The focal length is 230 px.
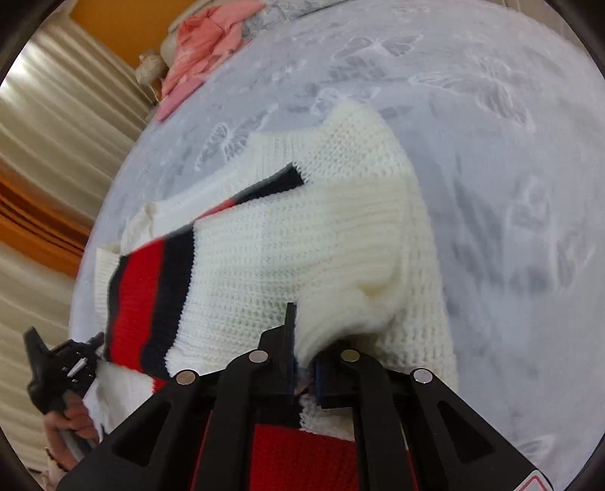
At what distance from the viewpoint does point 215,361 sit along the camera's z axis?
0.430 ft

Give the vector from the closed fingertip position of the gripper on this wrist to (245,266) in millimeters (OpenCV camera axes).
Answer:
(-37, -29, 11)

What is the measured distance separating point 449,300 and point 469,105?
0.167 m

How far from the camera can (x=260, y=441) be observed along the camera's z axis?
0.095 meters

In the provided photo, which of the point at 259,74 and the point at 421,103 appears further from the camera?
the point at 259,74

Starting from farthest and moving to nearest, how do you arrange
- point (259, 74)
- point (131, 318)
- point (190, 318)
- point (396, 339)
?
point (259, 74) > point (131, 318) > point (190, 318) > point (396, 339)

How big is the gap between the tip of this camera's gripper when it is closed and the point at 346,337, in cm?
4.6

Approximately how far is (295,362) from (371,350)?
3.0cm

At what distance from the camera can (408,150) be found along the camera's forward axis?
14.3 cm

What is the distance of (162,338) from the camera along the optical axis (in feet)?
0.515

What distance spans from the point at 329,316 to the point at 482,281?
82 mm

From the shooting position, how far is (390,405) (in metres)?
0.052

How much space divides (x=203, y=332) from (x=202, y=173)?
208mm

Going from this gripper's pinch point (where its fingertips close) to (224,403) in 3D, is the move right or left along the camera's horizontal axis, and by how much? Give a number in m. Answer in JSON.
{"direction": "left", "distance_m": 0.023}

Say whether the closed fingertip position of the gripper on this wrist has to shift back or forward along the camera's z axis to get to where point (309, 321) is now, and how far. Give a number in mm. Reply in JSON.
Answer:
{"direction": "back", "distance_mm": 41}

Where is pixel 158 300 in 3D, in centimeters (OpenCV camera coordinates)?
(-12.9, 4.1, 17.5)

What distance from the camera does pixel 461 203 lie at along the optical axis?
113 millimetres

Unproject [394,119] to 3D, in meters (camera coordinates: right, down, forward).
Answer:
(0.075, -0.111, 0.160)

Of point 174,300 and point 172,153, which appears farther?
point 172,153

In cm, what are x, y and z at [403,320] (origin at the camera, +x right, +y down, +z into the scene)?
(3.9, 2.6, 8.4)

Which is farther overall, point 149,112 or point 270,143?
point 149,112

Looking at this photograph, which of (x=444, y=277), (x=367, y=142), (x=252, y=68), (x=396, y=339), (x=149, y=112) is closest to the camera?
(x=396, y=339)

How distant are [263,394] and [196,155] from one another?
0.348 metres

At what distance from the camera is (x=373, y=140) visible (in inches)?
4.86

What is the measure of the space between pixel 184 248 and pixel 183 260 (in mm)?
11

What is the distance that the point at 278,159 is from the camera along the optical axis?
7.11 inches

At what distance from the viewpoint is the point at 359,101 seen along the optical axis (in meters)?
0.188
